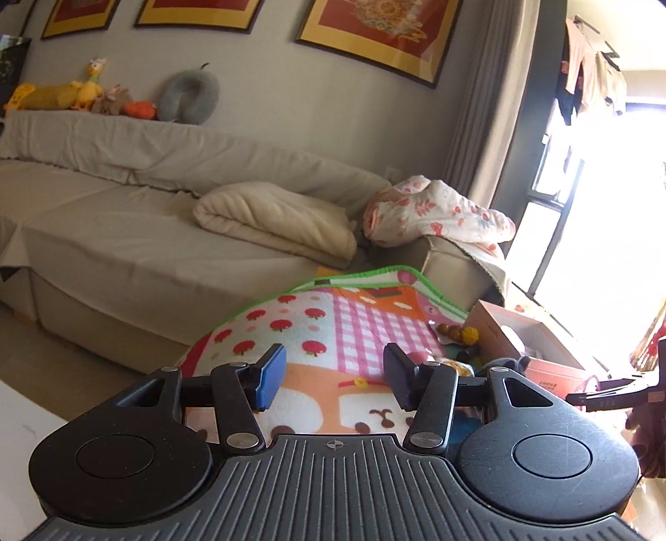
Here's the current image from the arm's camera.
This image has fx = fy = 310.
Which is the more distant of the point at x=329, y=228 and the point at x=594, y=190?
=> point at x=594, y=190
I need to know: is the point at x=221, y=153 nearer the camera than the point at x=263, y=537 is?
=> no
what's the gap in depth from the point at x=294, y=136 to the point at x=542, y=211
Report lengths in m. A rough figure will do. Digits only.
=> 1.42
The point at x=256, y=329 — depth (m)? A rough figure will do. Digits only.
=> 0.42
